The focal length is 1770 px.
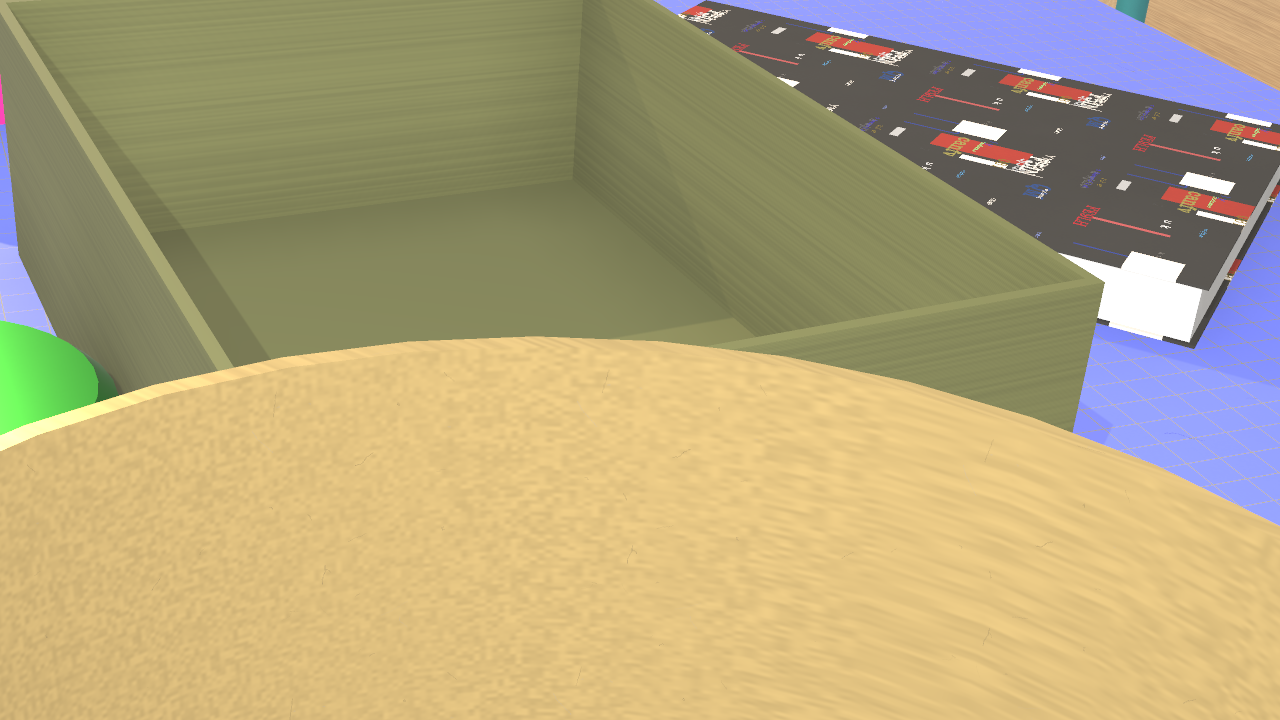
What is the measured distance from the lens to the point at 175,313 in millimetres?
333

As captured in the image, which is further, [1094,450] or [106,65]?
[106,65]

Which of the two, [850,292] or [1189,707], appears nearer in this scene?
[1189,707]

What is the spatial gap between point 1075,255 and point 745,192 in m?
0.106

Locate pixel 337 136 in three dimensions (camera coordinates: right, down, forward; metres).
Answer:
(-0.093, -0.069, 0.544)

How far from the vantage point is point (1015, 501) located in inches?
9.34

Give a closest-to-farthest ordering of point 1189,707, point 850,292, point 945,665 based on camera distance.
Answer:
point 1189,707 < point 945,665 < point 850,292

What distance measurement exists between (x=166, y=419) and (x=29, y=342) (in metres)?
0.190

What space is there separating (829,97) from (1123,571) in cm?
41.9

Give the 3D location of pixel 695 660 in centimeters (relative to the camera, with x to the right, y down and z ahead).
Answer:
(0.8, 4.5, 26.6)

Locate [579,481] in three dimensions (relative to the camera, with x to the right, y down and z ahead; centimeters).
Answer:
(-0.9, 1.7, 25.3)

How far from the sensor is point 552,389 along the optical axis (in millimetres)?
246

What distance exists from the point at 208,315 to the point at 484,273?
82 millimetres

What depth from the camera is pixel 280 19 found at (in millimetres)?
518

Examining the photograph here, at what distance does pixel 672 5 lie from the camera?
786 millimetres

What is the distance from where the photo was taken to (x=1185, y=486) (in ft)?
0.728

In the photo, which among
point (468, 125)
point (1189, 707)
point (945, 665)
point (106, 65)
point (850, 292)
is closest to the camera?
point (1189, 707)

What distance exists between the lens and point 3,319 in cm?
48.1

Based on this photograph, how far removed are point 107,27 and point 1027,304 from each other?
0.911 feet

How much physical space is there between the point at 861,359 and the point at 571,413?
11.3 cm

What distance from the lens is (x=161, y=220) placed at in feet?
1.738

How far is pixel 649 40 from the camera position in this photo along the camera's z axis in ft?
1.727

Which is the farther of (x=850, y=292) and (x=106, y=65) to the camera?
(x=106, y=65)
